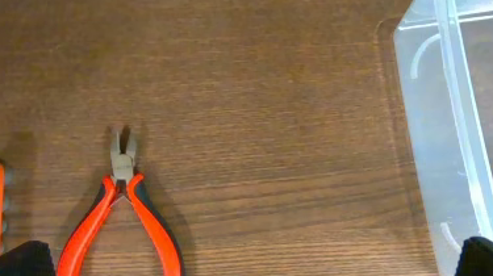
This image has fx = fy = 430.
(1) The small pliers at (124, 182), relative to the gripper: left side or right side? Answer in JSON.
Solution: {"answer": "left"}
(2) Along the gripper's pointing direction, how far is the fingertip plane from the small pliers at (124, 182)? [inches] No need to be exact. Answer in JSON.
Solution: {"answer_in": 6}
